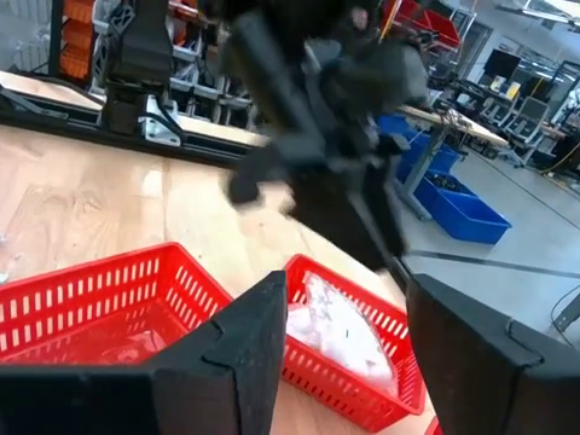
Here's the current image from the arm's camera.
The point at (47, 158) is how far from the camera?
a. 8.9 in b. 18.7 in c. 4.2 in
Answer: b.
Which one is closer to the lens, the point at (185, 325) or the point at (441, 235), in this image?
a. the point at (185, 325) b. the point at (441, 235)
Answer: a.
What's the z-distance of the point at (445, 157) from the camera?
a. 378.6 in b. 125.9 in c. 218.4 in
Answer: b.
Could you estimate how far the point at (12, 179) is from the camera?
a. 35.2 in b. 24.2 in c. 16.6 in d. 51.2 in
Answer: c.
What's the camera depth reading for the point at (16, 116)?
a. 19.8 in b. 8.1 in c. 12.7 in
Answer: a.
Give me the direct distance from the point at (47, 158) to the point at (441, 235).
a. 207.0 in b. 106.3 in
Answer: b.
